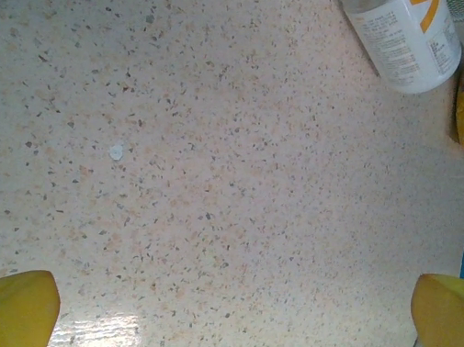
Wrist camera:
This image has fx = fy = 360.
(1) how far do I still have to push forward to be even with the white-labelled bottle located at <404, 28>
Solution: 21.8cm
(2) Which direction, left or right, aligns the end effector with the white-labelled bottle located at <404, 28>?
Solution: right
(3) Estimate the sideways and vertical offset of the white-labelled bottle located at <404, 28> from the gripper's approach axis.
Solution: right 12.7cm, up 4.0cm
